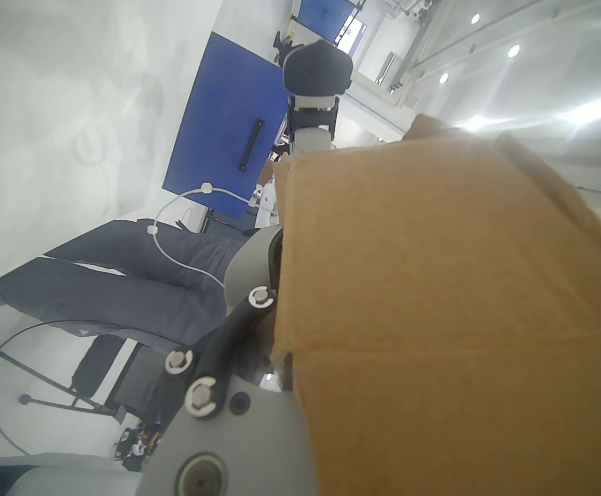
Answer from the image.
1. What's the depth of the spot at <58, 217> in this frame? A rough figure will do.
9 in.
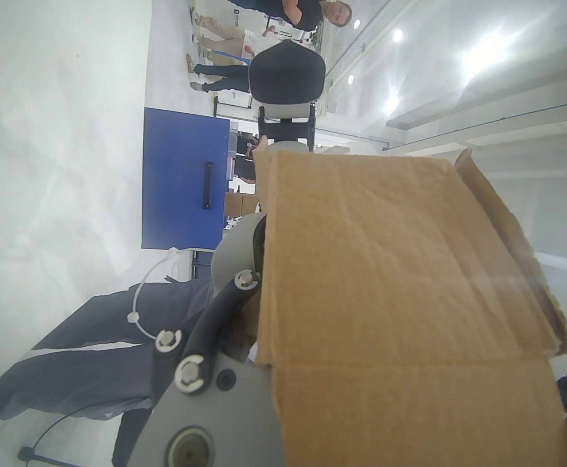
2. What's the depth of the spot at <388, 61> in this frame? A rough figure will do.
179 in.
